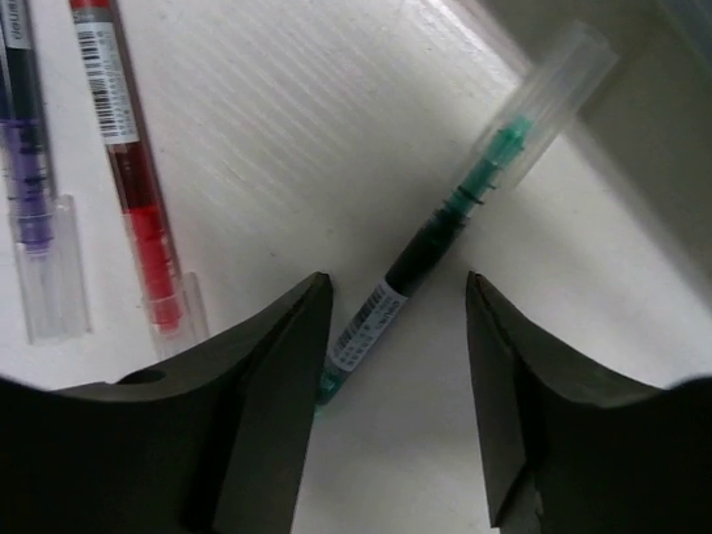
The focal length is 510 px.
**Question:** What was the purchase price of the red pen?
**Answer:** The photo cannot show this.

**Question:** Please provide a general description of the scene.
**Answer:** Three pens, coloured purple, red and green, with clear caps and barcode labels, rest on a white surface. Two dark gripper jaws extend from the bottom of the image, near the green pen. A greyish area is visible in the upper right.

**Question:** How far is the dark green pen @ (439,223) from my fingertips in cm?
**Answer:** Close to 2.4 centimetres.

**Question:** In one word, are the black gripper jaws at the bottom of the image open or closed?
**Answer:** Open

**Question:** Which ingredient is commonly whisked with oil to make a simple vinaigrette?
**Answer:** Vinegar

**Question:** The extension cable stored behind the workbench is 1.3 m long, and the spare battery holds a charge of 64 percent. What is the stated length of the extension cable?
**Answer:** The extension cable is stated to be 1.3 m long.

